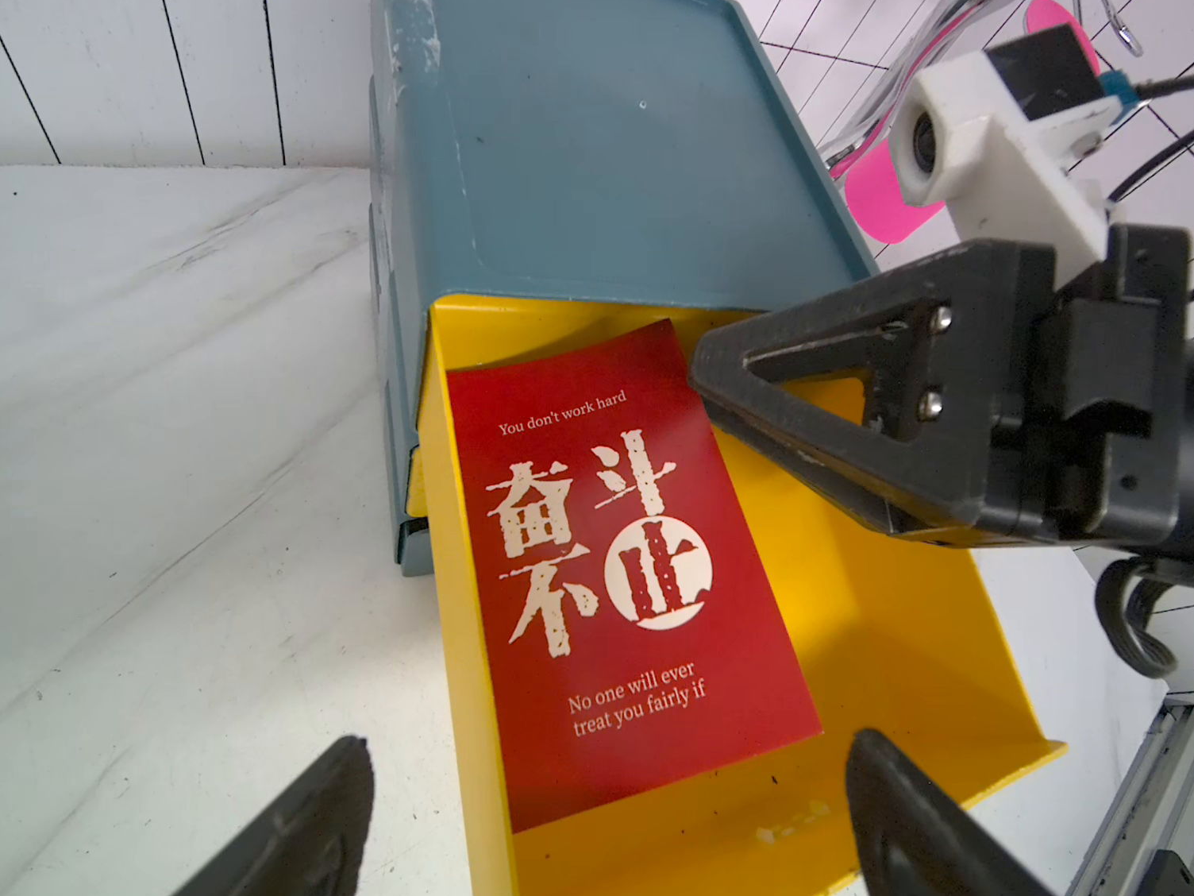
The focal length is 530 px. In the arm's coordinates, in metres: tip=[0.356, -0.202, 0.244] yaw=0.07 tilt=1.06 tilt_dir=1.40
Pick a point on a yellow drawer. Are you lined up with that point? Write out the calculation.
Yellow drawer: pixel (880, 631)
Where the gripper would land if lowered vertically: (528, 762)
Error right in the picture ≈ 0.156 m
Error up in the picture ≈ 0.047 m
Picture right, in the arm's axes = (cos(yaw), sin(yaw)) = (cos(0.07), sin(0.07)) = (0.998, 0.070)
Picture up, in the arm's axes = (-sin(yaw), cos(yaw)) = (-0.070, 0.998)
Move = error right · picture right + error up · picture up = 0.156 · (0.998, 0.070) + 0.047 · (-0.070, 0.998) = (0.152, 0.058) m
Goal = tip + move = (0.356, -0.202) + (0.152, 0.058) = (0.508, -0.144) m
Length of the move = √(0.152² + 0.058²) = 0.163 m
Lined up (within 0.02 m)? 0.163 ≥ 0.02, so no
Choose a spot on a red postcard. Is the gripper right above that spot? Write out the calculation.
Red postcard: pixel (625, 565)
Where the gripper would land if lowered vertically: (528, 762)
Error right in the picture ≈ 0.021 m
Error up in the picture ≈ 0.044 m
Picture right, in the arm's axes = (cos(yaw), sin(yaw)) = (cos(0.07), sin(0.07)) = (0.998, 0.070)
Picture up, in the arm's axes = (-sin(yaw), cos(yaw)) = (-0.070, 0.998)
Move = error right · picture right + error up · picture up = 0.021 · (0.998, 0.070) + 0.044 · (-0.070, 0.998) = (0.018, 0.045) m
Goal = tip + move = (0.356, -0.202) + (0.018, 0.045) = (0.374, -0.157) m
Length of the move = √(0.018² + 0.045²) = 0.048 m
Lined up (within 0.02 m)? 0.048 ≥ 0.02, so no
